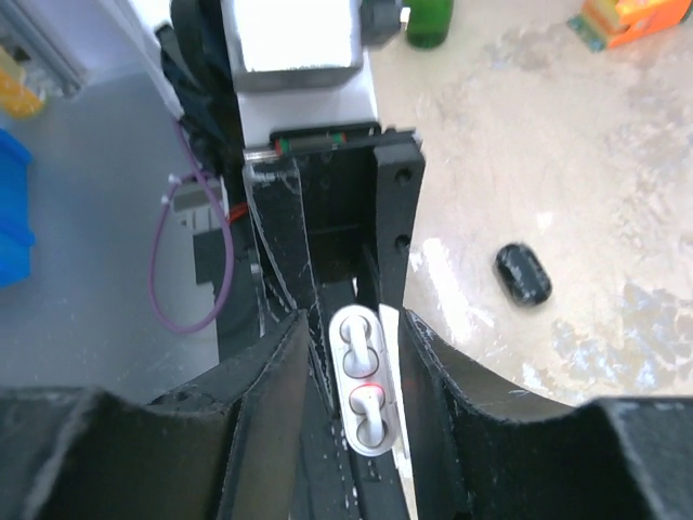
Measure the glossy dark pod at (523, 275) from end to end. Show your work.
Real size ~ 6.4 cm
Endpoints: (507, 246), (539, 304)
Size in pixels = sqrt((539 - 507)**2 + (304 - 246)**2) = 66 px
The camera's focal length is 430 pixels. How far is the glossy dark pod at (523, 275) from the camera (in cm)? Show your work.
Distance = focal length * real size / size in pixels = 430 * 6.4 / 66 = 41.7 cm
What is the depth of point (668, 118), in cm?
49.3
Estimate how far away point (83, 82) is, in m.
0.633
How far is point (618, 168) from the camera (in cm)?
47.3
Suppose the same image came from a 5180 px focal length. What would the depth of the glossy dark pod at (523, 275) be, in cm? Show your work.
Distance = focal length * real size / size in pixels = 5180 * 6.4 / 66 = 502.3 cm
